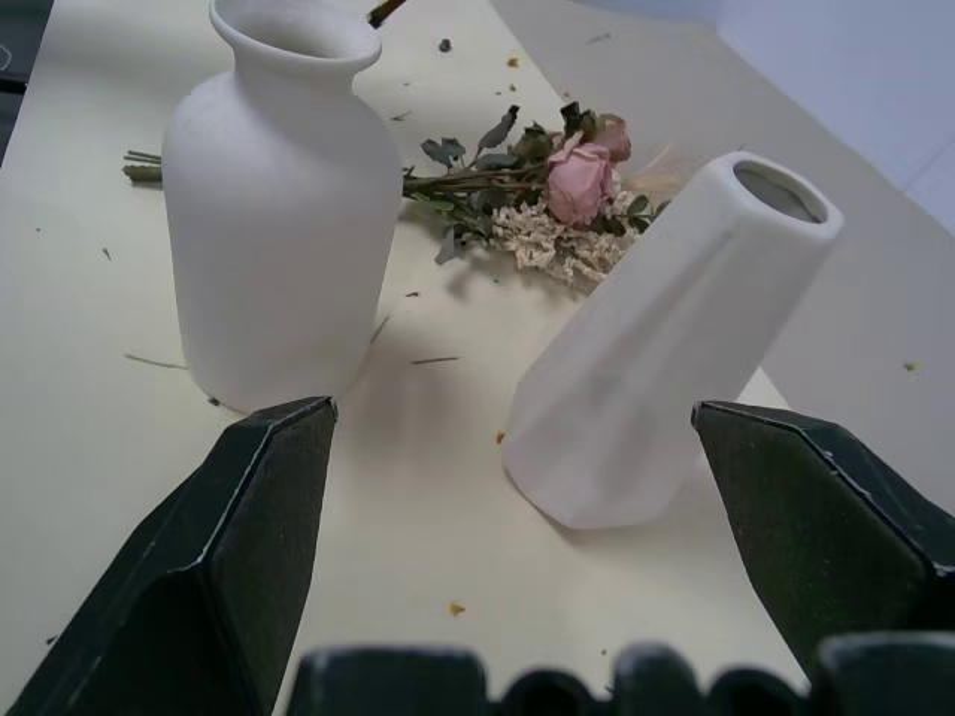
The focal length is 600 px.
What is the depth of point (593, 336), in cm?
20.4
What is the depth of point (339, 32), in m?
0.183
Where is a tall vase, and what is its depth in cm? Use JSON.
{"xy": [284, 170], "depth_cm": 16.6}
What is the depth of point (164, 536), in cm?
6.1
